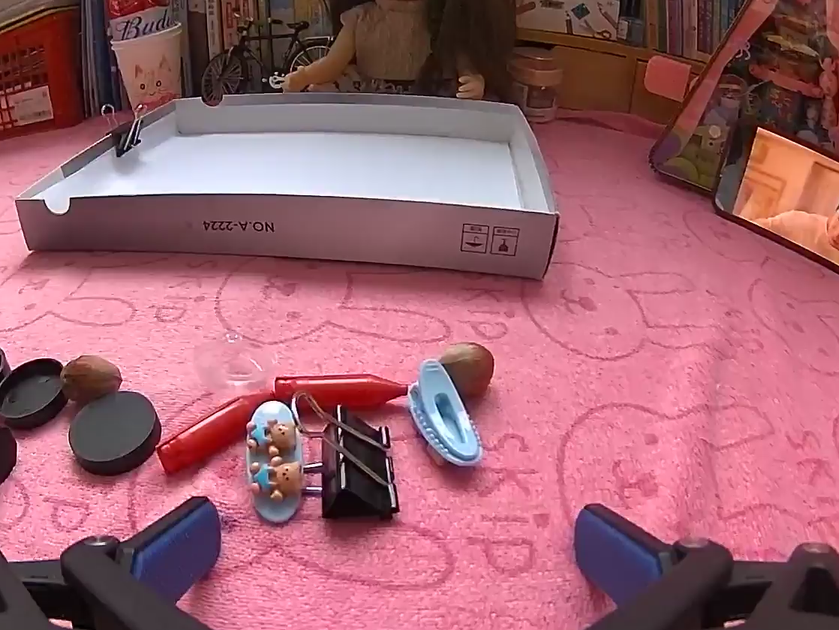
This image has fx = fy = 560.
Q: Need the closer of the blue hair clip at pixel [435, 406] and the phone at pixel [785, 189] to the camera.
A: The blue hair clip.
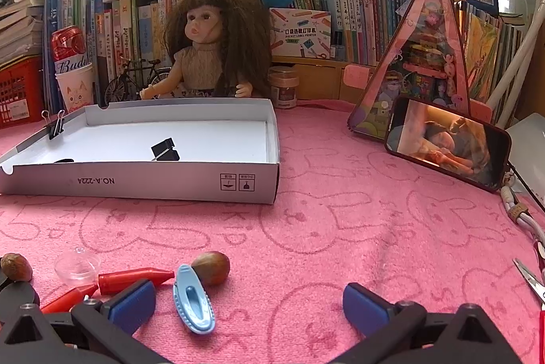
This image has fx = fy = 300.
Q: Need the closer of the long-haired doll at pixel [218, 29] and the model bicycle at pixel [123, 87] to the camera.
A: The long-haired doll.
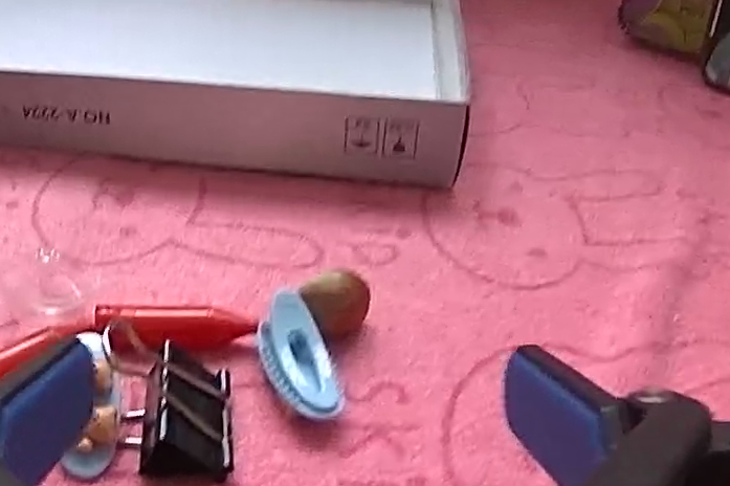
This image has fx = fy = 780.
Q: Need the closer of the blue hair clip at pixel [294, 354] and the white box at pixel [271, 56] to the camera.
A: The blue hair clip.
